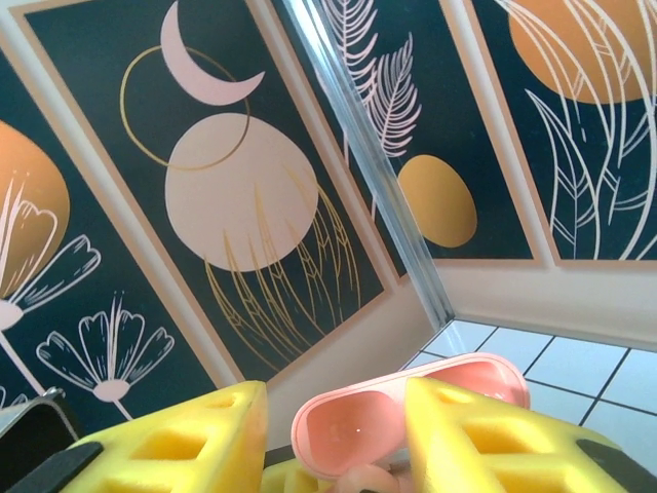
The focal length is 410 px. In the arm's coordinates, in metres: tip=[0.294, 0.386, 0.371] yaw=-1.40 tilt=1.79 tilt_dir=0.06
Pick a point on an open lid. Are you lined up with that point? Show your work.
Open lid: pixel (354, 429)
Spot straight below the gripper: (379, 476)
Error right in the picture ~ -0.002 m
Error up in the picture ~ 0.012 m
Picture right, in the arm's axes = (cos(yaw), sin(yaw)) = (cos(-1.40), sin(-1.40)) = (0.170, -0.985)
Picture up, in the arm's axes = (-sin(yaw), cos(yaw)) = (0.985, 0.170)
Move = error right * picture right + error up * picture up = -0.002 * (0.170, -0.985) + 0.012 * (0.985, 0.170) = (0.011, 0.004) m
Target = tip + move = (0.294, 0.386) + (0.011, 0.004) = (0.305, 0.390) m
Length of the move = sqrt(0.011**2 + 0.004**2) = 0.012 m
Lined up (within 0.02 m)? 0.012 < 0.02, so yes
